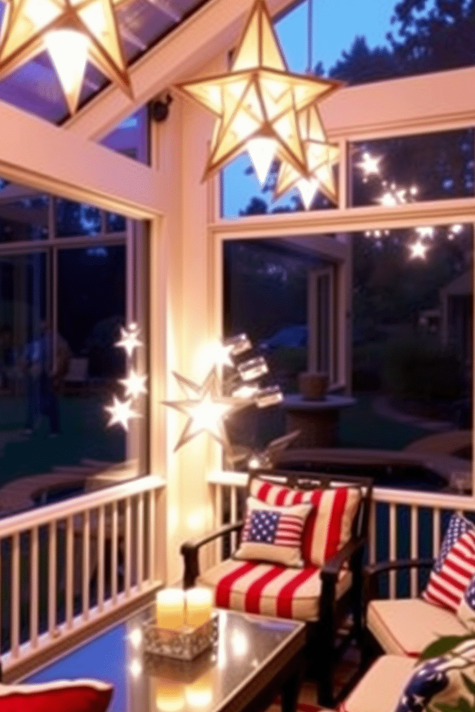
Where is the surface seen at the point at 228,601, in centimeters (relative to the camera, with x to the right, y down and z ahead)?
(-4, 123, 369)

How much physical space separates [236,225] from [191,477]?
169cm

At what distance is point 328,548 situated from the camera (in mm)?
3952

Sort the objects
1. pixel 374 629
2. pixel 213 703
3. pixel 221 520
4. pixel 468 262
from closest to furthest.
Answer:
pixel 213 703, pixel 374 629, pixel 468 262, pixel 221 520

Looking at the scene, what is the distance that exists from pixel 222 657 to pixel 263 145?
190 cm

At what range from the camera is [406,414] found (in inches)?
174

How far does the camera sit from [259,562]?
13.1 ft

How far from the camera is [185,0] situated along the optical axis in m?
4.42

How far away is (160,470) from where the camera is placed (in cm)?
483

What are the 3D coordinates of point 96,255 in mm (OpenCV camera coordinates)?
(-855, -608, 4519)

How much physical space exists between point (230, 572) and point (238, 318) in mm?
1753

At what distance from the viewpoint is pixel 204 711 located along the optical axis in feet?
7.93

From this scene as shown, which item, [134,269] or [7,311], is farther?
[134,269]

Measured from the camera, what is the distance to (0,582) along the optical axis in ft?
13.3

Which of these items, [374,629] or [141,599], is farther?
[141,599]

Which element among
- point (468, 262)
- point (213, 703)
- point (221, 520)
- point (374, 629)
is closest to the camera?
point (213, 703)

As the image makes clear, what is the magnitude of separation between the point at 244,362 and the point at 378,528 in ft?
4.47

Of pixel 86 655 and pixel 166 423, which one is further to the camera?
pixel 166 423

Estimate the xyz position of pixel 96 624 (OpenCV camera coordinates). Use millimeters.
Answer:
(-819, 1557, 4289)

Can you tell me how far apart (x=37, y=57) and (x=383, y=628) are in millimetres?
3217

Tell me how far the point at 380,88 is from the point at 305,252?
105 centimetres

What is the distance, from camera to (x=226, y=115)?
8.02 feet

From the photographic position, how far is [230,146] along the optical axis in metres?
2.51
